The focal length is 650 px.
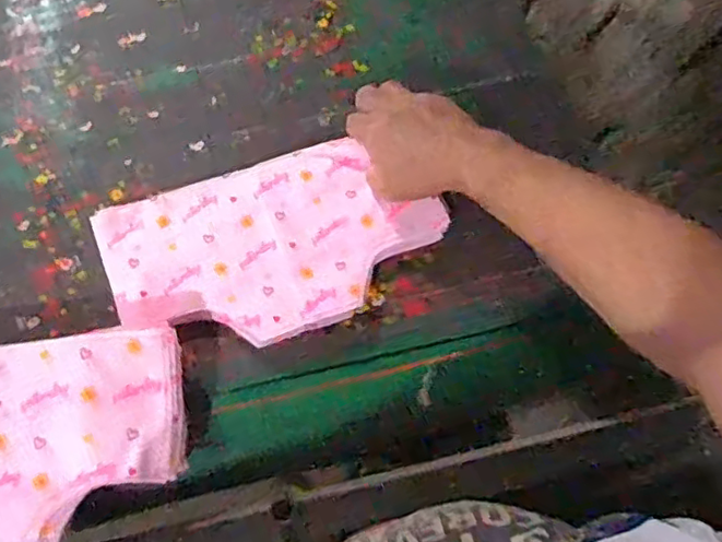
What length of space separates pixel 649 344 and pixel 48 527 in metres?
0.46

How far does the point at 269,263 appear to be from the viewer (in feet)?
2.04

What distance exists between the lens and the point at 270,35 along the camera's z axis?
719mm

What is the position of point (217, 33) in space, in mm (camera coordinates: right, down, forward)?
(-163, -273, 707)

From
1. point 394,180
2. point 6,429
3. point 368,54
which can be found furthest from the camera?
point 368,54

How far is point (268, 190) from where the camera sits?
25.15 inches

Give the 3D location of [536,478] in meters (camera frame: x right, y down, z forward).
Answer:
(0.143, 0.172, 0.610)

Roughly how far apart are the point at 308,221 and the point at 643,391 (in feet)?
1.04

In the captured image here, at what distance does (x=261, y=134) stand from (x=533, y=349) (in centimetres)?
33.9

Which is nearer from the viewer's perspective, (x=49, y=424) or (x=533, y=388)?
(x=49, y=424)

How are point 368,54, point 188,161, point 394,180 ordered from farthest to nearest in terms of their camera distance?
point 368,54, point 188,161, point 394,180

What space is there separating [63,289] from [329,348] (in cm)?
26.6

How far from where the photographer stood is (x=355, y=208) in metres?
0.65

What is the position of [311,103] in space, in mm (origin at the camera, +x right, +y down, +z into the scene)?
(-55, -187, 709)

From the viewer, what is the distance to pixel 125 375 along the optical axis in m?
0.53

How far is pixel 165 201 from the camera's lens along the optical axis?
2.031ft

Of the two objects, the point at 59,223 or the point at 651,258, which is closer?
the point at 651,258

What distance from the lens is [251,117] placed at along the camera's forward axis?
0.69 m

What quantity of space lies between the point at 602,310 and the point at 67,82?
1.860 ft

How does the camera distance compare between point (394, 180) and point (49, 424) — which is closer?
point (49, 424)

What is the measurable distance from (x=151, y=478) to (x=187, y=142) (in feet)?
1.11

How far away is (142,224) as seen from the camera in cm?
61.1

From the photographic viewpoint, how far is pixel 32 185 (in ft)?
2.05
